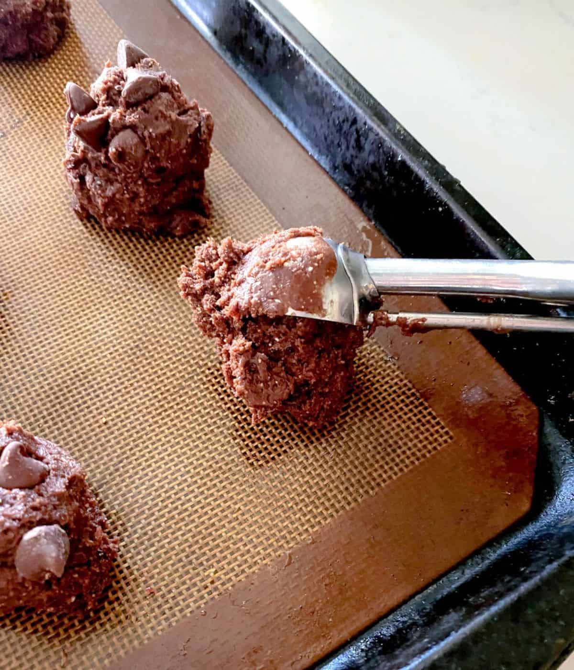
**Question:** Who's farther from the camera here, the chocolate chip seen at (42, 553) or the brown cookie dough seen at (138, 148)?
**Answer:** The brown cookie dough is further.

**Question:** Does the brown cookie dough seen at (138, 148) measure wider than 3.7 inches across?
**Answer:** no

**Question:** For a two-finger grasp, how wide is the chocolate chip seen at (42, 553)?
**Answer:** Probably around 0.5 inches.

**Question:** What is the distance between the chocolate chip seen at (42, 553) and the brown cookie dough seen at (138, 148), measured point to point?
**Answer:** I get 4.1 inches.

